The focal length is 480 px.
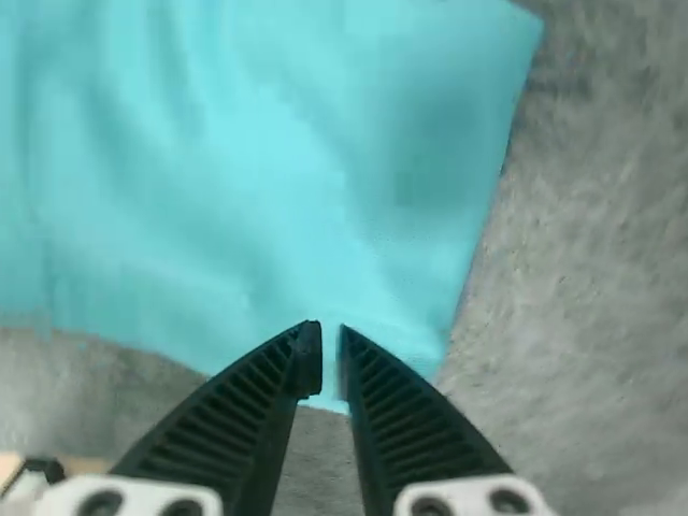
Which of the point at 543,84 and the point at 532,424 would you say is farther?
the point at 532,424

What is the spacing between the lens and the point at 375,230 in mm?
186

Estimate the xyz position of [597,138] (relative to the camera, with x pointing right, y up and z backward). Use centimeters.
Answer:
(8.6, 4.3, -17.2)

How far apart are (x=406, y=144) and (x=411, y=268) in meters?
0.049

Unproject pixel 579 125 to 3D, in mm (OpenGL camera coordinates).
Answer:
(79, 47, -170)

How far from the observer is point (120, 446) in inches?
9.26

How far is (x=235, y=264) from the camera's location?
19.4 cm

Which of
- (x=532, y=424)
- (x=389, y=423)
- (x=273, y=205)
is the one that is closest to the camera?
(x=389, y=423)

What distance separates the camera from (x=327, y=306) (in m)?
0.201

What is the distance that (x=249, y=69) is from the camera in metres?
0.164

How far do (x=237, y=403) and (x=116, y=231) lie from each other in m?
0.121

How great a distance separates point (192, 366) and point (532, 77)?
0.179 m

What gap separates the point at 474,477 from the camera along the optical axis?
3.15 inches

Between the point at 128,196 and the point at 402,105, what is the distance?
107mm

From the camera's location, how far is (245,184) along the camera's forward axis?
7.09 inches

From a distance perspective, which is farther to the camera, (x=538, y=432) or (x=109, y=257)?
(x=538, y=432)

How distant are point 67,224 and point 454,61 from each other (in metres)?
0.155

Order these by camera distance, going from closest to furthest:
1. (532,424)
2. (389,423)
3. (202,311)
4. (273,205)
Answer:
1. (389,423)
2. (273,205)
3. (202,311)
4. (532,424)

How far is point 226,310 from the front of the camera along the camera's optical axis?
0.204 meters

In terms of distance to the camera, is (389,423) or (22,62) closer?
(389,423)

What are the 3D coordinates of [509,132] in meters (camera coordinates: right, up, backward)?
(0.054, 0.044, -0.171)

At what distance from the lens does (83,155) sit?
177 millimetres

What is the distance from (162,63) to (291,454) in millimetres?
181
